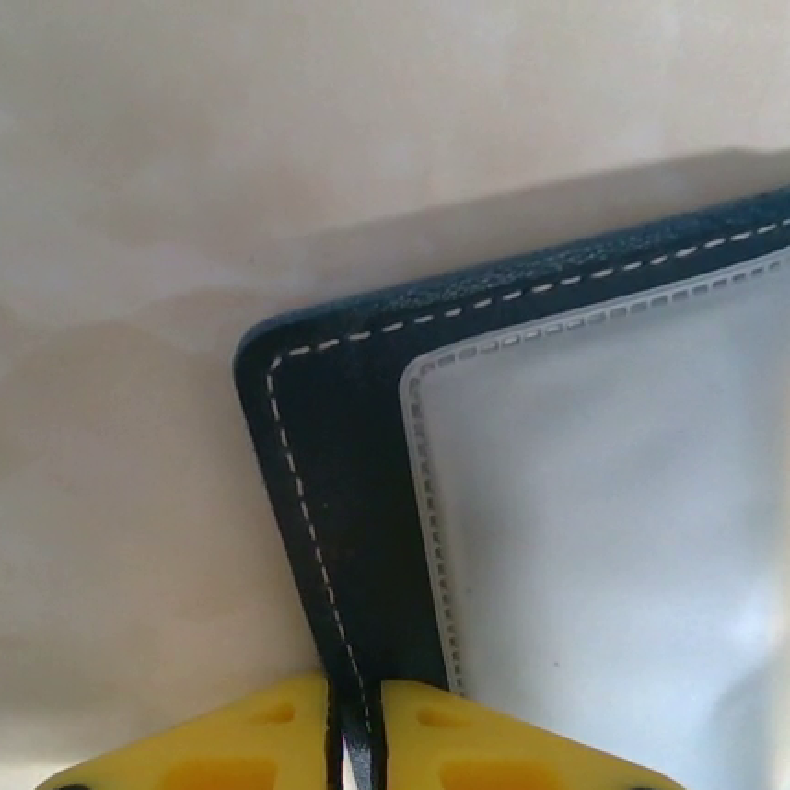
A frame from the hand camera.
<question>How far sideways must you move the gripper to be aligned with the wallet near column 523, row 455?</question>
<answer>Right by 0.7 inches.</answer>
